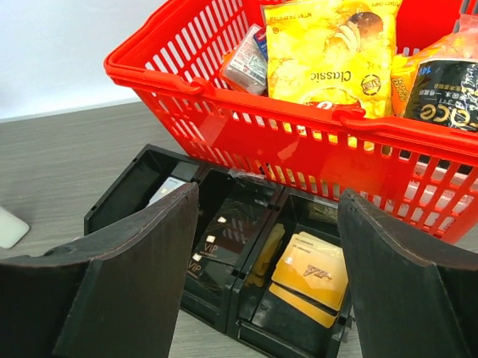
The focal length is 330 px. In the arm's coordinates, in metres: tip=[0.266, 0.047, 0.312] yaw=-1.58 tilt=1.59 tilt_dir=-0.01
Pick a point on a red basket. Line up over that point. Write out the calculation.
Red basket: at (254, 112)
Where the gripper would land: (322, 340)
Offset right in the picture ≈ -0.030 m
Offset up in the picture ≈ 0.143 m
Picture right, in the arm's axes = (cos(yaw), sin(yaw)) = (cos(-1.58), sin(-1.58)) = (-0.009, -1.000)
Picture up, in the arm's axes = (-sin(yaw), cos(yaw)) = (1.000, -0.009)
Move = offset right · picture right + offset up · picture up = -0.030 · (-0.009, -1.000) + 0.143 · (1.000, -0.009) = (0.143, 0.029) m
New position = tip + move = (0.266, 0.047) + (0.143, 0.029) = (0.409, 0.076) m
Distance to move = √(0.143² + 0.029²) = 0.146 m
Lined up before the move (within 0.02 m)? 0.146 ≥ 0.02, so no
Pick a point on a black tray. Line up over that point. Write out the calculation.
Black tray: at (114, 206)
Where the gripper would land: (322, 340)
Offset right in the picture ≈ -0.277 m
Offset up in the picture ≈ 0.169 m
Picture right, in the arm's axes = (cos(yaw), sin(yaw)) = (cos(-1.58), sin(-1.58)) = (-0.009, -1.000)
Picture up, in the arm's axes = (-sin(yaw), cos(yaw)) = (1.000, -0.009)
Move = offset right · picture right + offset up · picture up = -0.277 · (-0.009, -1.000) + 0.169 · (1.000, -0.009) = (0.171, 0.275) m
New position = tip + move = (0.266, 0.047) + (0.171, 0.275) = (0.437, 0.322) m
Distance to move = √(0.171² + 0.275²) = 0.324 m
Lined up before the move (within 0.02 m)? 0.324 ≥ 0.02, so no
